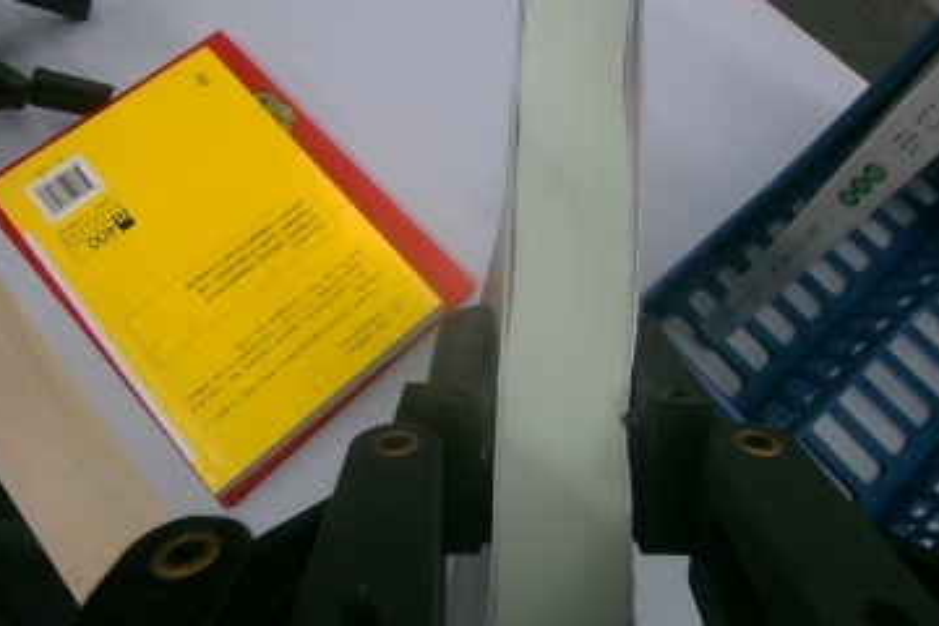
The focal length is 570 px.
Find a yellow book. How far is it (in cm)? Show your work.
Pixel: (246, 277)
Endpoints: (102, 349), (332, 144)
Span in pixels = √((332 − 102)² + (349 − 144)²) = 308 px
Physical span ≈ 16.8 cm
Depth = focal length × physical span ÷ span in pixels = 570 × 16.8 ÷ 308 = 31.1 cm
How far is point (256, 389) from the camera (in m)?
0.283
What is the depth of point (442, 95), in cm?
37.0
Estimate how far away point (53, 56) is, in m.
0.372
